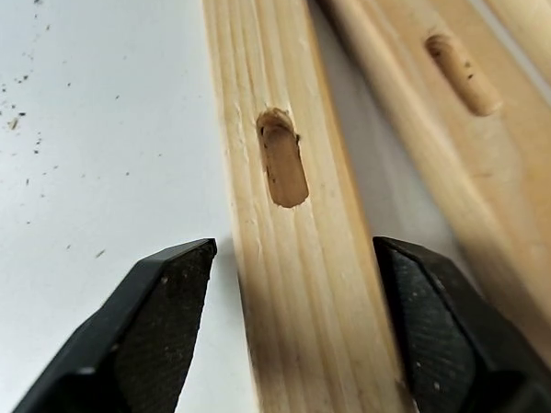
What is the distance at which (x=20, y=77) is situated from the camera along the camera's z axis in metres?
0.14

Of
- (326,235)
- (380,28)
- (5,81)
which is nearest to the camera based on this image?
(326,235)

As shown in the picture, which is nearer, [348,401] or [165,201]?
[348,401]

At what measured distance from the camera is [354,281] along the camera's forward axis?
0.07 meters

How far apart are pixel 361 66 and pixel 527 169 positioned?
7.3cm

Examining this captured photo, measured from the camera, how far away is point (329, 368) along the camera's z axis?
0.230 ft

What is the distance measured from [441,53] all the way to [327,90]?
0.05 meters

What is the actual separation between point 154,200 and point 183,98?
48mm

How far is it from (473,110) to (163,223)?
0.394 ft

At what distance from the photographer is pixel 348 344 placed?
0.07 meters

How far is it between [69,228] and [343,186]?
0.11m

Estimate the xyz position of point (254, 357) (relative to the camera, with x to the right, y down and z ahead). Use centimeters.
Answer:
(-0.6, 4.3, 7.7)

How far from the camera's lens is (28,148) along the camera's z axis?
0.422 ft

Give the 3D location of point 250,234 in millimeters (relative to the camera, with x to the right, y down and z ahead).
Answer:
(-8, 9, 87)

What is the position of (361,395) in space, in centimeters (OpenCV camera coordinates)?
(2.2, 4.8, 6.7)

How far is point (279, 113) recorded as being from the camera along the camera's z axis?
0.10 m

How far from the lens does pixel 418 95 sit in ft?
0.31

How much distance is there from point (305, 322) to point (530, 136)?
89 mm

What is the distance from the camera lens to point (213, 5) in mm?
122

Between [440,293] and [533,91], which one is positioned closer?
[440,293]

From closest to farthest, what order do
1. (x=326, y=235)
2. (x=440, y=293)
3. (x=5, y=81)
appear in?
(x=440, y=293) → (x=326, y=235) → (x=5, y=81)

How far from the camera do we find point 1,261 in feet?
0.37

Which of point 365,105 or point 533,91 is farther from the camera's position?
point 365,105
